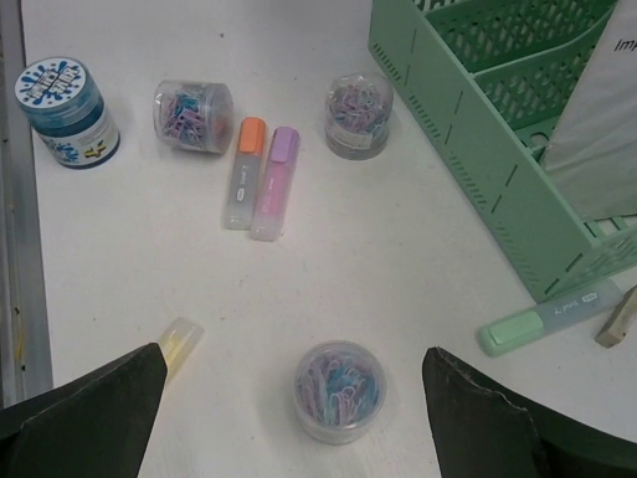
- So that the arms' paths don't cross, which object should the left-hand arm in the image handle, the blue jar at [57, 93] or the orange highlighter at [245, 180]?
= the blue jar
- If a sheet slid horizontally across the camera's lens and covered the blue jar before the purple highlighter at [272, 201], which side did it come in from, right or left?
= left
